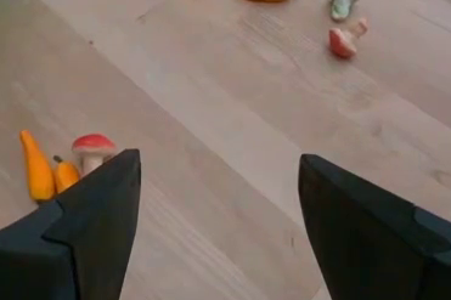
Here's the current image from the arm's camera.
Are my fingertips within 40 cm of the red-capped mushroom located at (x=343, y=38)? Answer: Yes.
